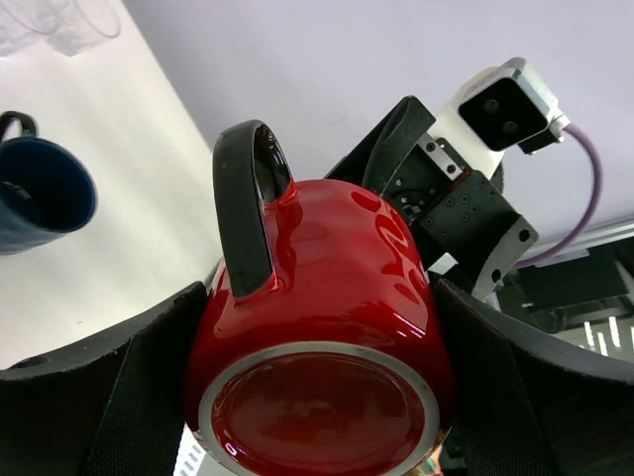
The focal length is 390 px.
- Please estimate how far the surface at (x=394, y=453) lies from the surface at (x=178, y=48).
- The 3D distance between the surface at (x=394, y=453) and the surface at (x=178, y=48) comes to 80.6 cm.
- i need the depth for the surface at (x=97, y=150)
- From the lens, the surface at (x=97, y=150) is about 50.0 cm away.
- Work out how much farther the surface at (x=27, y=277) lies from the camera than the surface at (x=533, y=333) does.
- The extra depth of the surface at (x=27, y=277) over the surface at (x=533, y=333) is 28.6 cm.
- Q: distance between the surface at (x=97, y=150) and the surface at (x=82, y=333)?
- Between the surface at (x=97, y=150) and the surface at (x=82, y=333), the distance is 23.7 cm.
